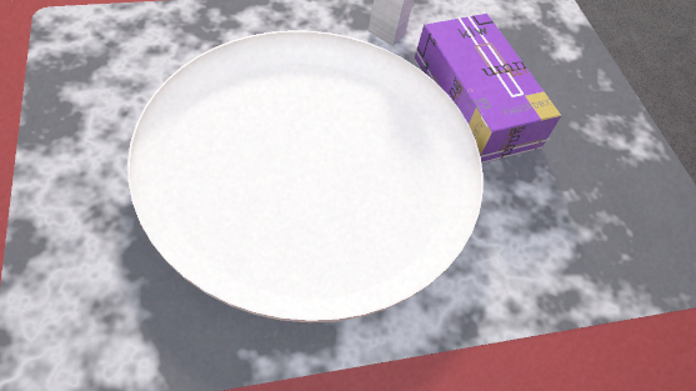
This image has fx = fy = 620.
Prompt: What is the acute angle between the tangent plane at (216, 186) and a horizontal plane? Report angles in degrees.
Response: 0

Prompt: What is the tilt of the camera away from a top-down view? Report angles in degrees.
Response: 34

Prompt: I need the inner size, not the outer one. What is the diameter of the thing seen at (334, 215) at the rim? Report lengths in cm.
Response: 23.5

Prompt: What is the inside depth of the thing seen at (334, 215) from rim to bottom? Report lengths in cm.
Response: 1.6

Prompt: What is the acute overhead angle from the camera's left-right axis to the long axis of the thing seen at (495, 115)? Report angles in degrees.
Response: 69

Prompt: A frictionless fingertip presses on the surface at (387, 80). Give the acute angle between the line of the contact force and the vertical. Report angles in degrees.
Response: 20

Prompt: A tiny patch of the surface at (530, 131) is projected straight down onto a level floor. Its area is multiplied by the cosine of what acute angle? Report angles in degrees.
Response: 90

